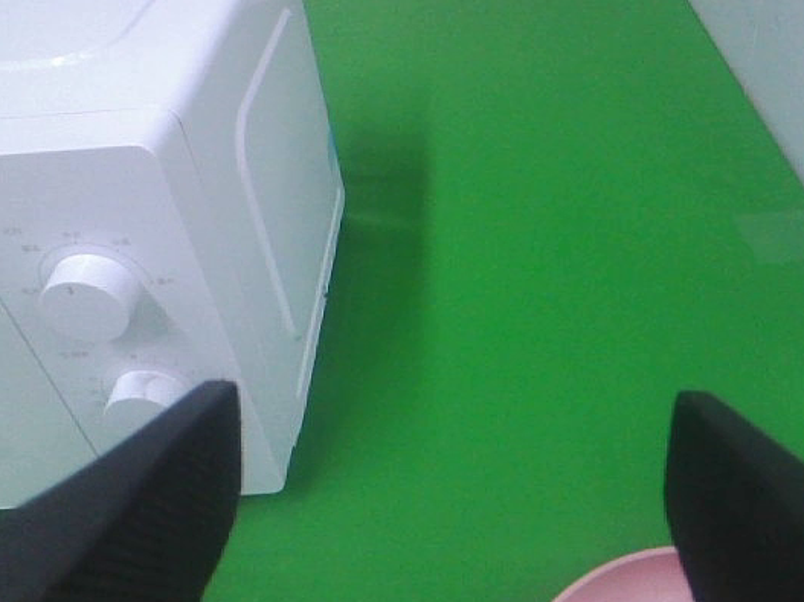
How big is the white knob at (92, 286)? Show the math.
True size ≈ 3.8 cm
Endpoints: (73, 336), (104, 258)
Apparent size = sqrt((104 - 73)^2 + (336 - 258)^2) = 84 px
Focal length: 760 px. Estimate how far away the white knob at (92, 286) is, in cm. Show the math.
Distance from the camera = focal length * true size / apparent size = 760 * 3.8 / 84 = 34.4 cm
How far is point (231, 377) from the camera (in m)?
0.370
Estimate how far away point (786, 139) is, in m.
0.646
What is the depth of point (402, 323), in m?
0.542
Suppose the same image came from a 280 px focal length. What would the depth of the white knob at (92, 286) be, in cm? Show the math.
Distance from the camera = focal length * true size / apparent size = 280 * 3.8 / 84 = 12.7 cm
